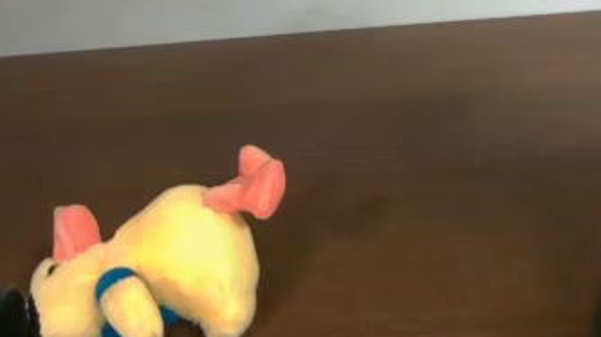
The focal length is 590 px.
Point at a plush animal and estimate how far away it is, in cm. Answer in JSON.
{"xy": [174, 271], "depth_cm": 28.3}
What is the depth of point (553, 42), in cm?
55.0
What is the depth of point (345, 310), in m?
0.304
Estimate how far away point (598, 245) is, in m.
0.325
